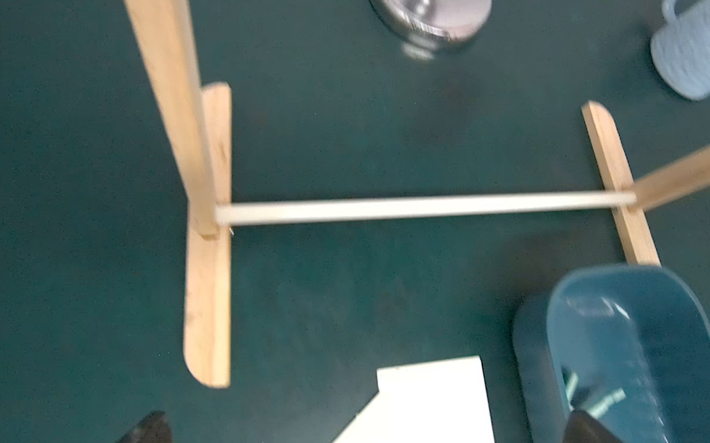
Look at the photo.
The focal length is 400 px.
the surface at (362, 292) depth from viewpoint	328mm
the surface at (57, 393) distance from the surface at (2, 358)	39mm
further back: the surface at (554, 111) or the surface at (57, 393)	the surface at (554, 111)
camera-to-surface at (435, 372) distance	324mm
